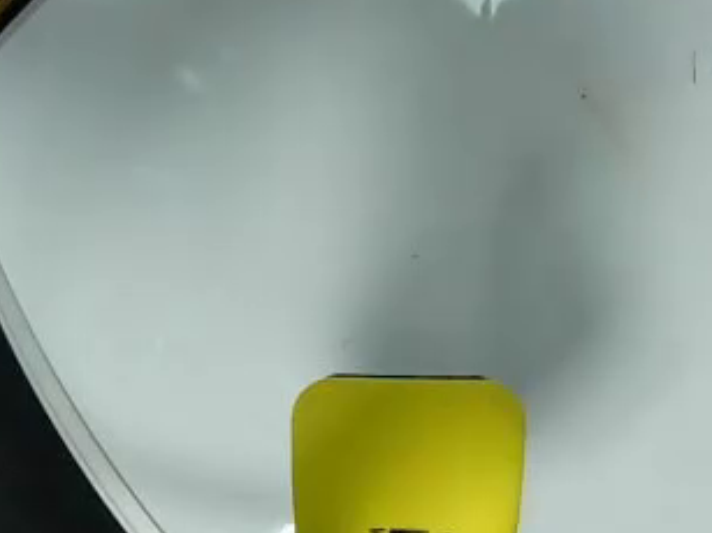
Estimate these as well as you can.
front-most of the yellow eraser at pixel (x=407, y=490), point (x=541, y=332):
The yellow eraser at pixel (x=407, y=490)
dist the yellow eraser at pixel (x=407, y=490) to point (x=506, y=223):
126mm
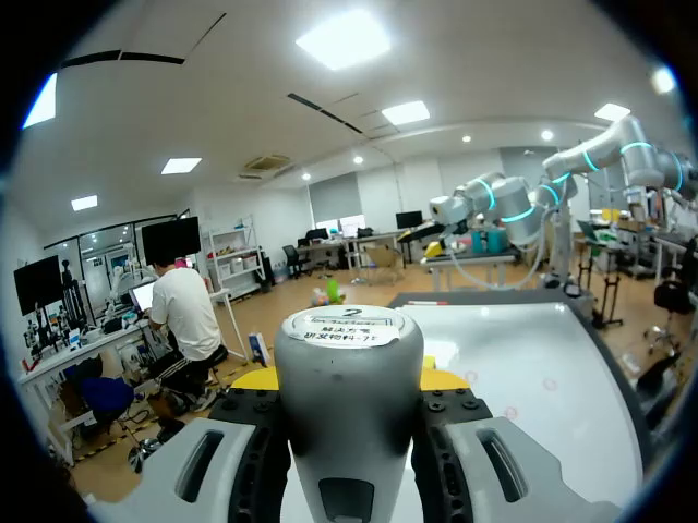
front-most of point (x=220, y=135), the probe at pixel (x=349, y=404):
The probe at pixel (x=349, y=404)
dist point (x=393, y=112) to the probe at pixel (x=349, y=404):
3460mm
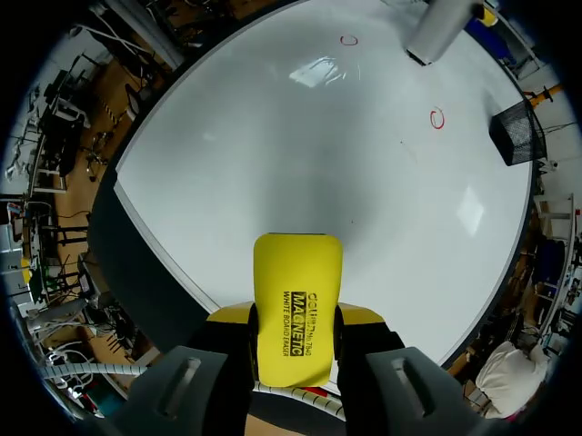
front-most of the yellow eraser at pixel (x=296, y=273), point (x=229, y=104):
The yellow eraser at pixel (x=296, y=273)
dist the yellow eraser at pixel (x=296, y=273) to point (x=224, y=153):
152mm
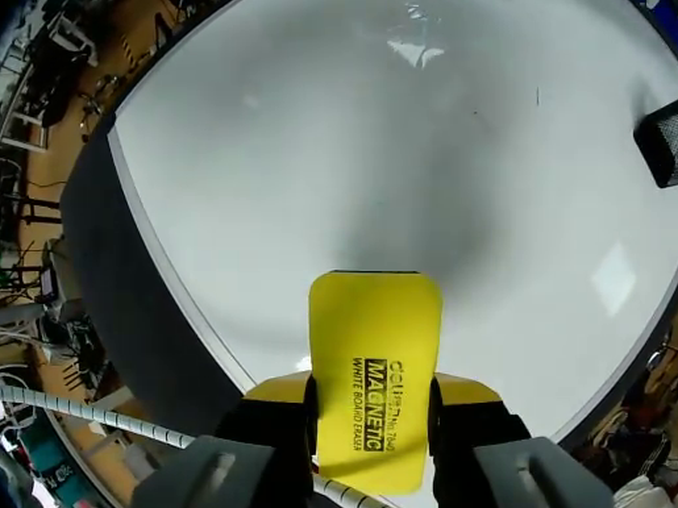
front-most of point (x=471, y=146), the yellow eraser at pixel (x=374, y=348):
The yellow eraser at pixel (x=374, y=348)
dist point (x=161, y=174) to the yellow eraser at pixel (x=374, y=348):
239mm
